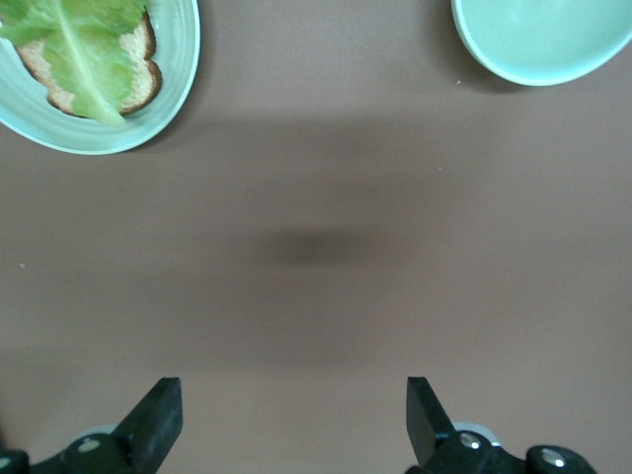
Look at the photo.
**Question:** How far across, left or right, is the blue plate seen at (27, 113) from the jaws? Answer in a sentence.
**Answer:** I need to move sideways to line up with the blue plate seen at (27, 113), and the move is 229 millimetres left.

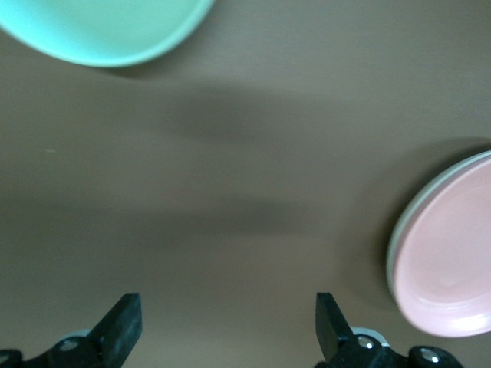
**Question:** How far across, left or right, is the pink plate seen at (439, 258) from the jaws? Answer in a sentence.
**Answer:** I need to move sideways to line up with the pink plate, and the move is 200 millimetres right.

